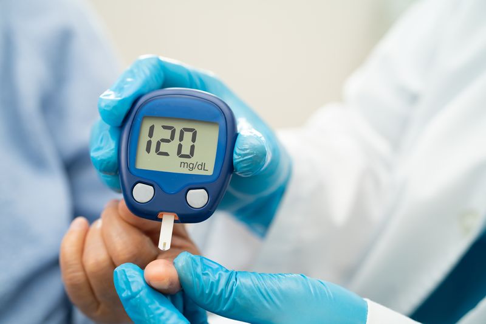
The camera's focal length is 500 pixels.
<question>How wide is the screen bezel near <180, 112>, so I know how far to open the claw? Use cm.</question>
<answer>Approximately 4.9cm.</answer>
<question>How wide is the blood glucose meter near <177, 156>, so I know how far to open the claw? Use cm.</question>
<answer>Approximately 5.8cm.</answer>
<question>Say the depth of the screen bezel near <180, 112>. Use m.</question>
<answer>Its depth is about 0.253m.</answer>
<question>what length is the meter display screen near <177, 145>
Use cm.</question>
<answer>About 4.0cm, I think.</answer>
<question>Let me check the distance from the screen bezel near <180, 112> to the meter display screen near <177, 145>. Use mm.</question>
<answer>Just about 17mm.</answer>
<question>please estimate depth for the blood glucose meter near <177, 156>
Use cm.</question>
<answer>Estimated at 25.5cm.</answer>
